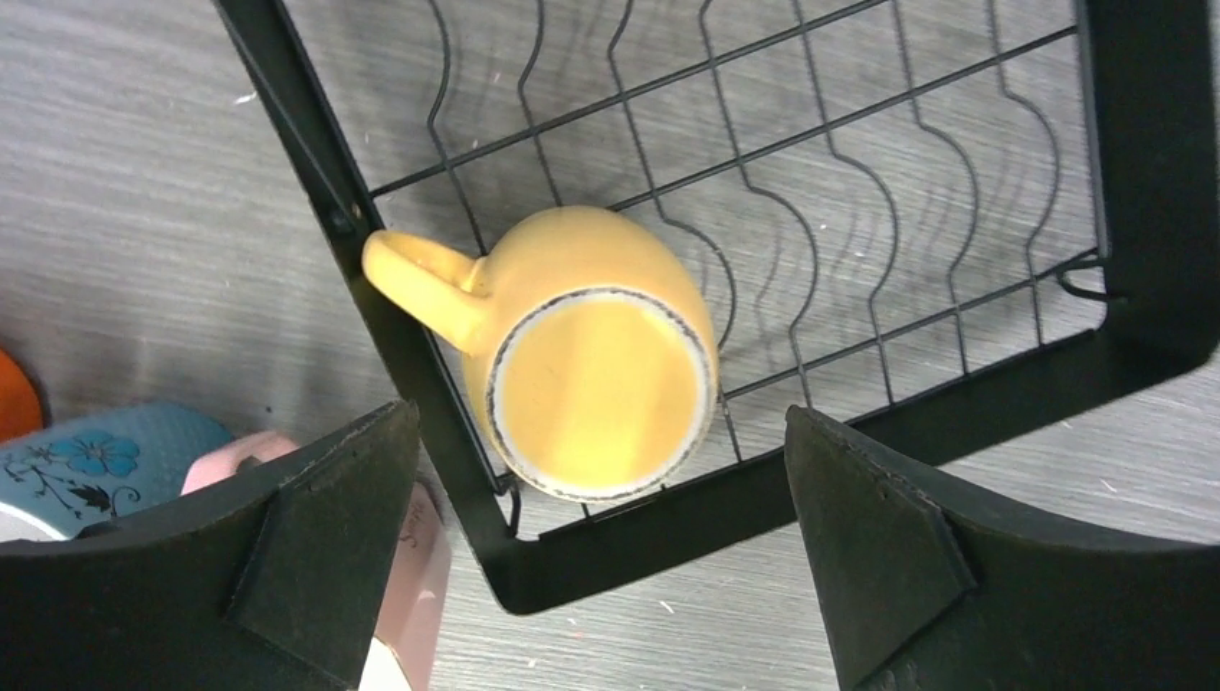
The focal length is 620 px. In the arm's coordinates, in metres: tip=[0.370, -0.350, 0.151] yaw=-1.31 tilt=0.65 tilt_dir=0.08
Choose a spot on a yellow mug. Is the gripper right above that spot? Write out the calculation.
Yellow mug: at (573, 317)
Where the gripper would land: (597, 418)
Error right in the image ≈ -0.006 m
Error up in the image ≈ 0.025 m
Image right, in the arm's axes = (cos(yaw), sin(yaw)) = (cos(-1.31), sin(-1.31)) = (0.258, -0.966)
Image up, in the arm's axes = (-sin(yaw), cos(yaw)) = (0.966, 0.258)
Move = error right * image right + error up * image up = -0.006 * (0.258, -0.966) + 0.025 * (0.966, 0.258) = (0.023, 0.012) m
Goal = tip + move = (0.370, -0.350) + (0.023, 0.012) = (0.393, -0.338) m
Length of the move = sqrt(0.023^2 + 0.012^2) = 0.026 m
Lined up (within 0.02 m)? 0.026 >= 0.02, so no
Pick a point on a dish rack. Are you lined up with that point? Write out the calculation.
Dish rack: at (980, 392)
Where the gripper would land: (597, 418)
Error right in the image ≈ 0.171 m
Error up in the image ≈ -0.026 m (measured parallel to the ground, though from here the point appears above the landing spot)
Image right, in the arm's axes = (cos(yaw), sin(yaw)) = (cos(-1.31), sin(-1.31)) = (0.258, -0.966)
Image up, in the arm's axes = (-sin(yaw), cos(yaw)) = (0.966, 0.258)
Move = error right * image right + error up * image up = 0.171 * (0.258, -0.966) + (-0.026) * (0.966, 0.258) = (0.019, -0.172) m
Goal = tip + move = (0.370, -0.350) + (0.019, -0.172) = (0.389, -0.522) m
Length of the move = sqrt(0.019^2 + (-0.172)^2) = 0.173 m
Lined up (within 0.02 m)? 0.173 >= 0.02, so no
